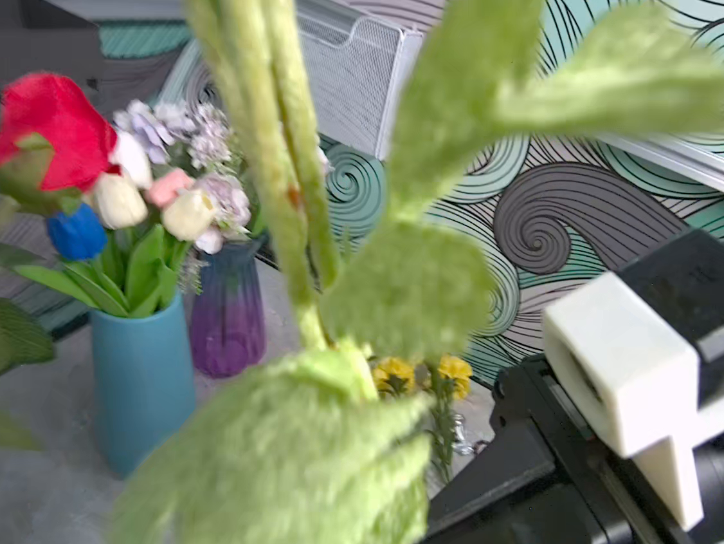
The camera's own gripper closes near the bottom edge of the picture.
fingertip approach distance the blue vase at [141, 353]	260 mm
the blue vase at [141, 353] left or right of hand	left
